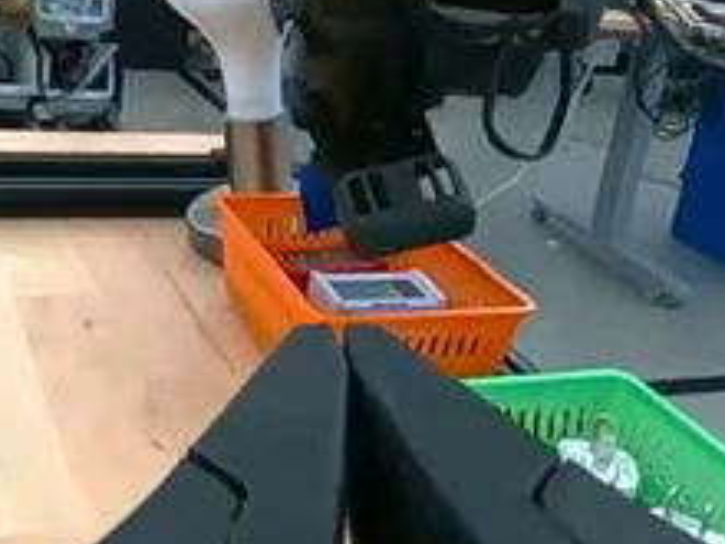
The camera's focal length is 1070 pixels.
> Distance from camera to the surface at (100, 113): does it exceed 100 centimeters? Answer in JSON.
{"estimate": true}
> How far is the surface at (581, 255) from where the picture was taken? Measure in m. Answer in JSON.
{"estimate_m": 3.313}
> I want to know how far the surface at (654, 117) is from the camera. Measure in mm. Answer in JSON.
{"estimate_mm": 3166}
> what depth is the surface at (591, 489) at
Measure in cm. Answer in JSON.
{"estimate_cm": 7.3}
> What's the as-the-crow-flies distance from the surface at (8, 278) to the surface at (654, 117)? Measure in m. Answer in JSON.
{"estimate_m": 2.827}
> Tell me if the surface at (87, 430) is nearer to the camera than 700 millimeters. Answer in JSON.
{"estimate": true}
